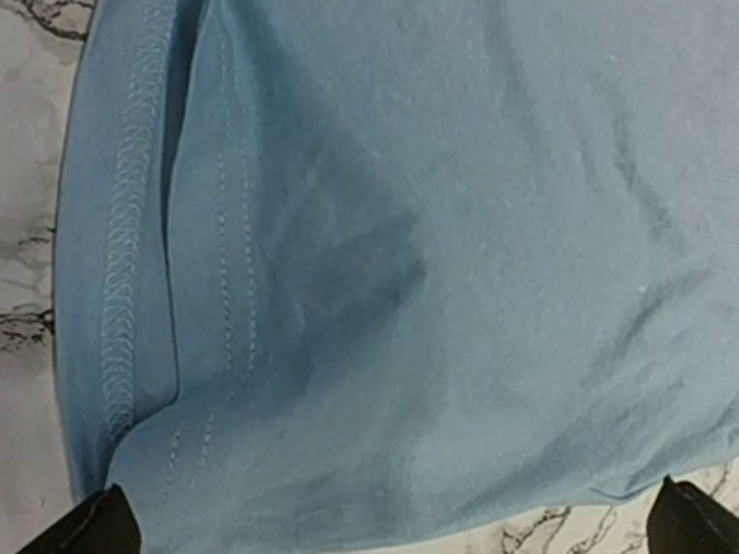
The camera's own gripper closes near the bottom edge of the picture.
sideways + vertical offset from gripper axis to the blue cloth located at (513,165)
right 3.6 cm and up 2.2 cm
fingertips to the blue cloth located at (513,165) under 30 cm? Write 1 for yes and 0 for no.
1
